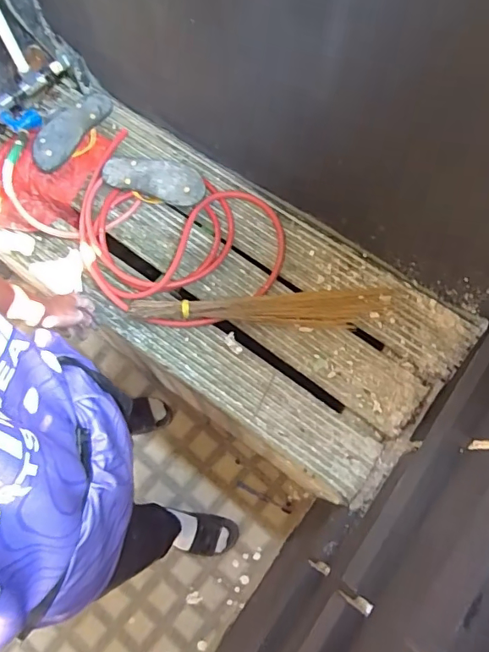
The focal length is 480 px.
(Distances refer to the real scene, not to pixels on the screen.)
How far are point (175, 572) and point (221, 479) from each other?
300mm

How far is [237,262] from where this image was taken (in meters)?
1.116

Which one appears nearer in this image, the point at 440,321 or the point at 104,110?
the point at 440,321

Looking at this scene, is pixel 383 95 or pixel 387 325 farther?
pixel 387 325

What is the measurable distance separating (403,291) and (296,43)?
55.4cm

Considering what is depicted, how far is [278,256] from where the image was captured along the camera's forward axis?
3.640 feet

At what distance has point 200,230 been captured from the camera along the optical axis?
3.747ft

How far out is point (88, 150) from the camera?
1.171m

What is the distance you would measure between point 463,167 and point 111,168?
72.7cm

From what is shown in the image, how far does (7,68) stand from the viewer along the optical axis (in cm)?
106.6

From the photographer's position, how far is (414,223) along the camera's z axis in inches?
36.93

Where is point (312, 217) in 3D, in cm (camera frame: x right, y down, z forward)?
(15.5, -24.6, 110.3)

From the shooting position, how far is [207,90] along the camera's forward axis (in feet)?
3.097

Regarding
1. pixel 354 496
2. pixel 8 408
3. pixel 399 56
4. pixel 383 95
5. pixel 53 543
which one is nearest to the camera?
pixel 8 408

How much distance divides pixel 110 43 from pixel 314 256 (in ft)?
2.046

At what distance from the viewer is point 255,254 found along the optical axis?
1.120 m

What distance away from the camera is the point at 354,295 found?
1.059m

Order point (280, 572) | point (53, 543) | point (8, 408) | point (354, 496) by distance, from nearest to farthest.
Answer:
point (8, 408)
point (53, 543)
point (354, 496)
point (280, 572)

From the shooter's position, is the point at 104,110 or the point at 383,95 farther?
the point at 104,110

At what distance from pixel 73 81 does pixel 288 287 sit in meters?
0.742

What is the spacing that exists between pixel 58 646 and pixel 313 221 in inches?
55.80

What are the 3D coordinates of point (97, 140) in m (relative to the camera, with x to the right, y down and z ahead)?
(-0.359, -0.453, 1.181)

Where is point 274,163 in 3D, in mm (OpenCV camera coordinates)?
(63, -342, 1025)
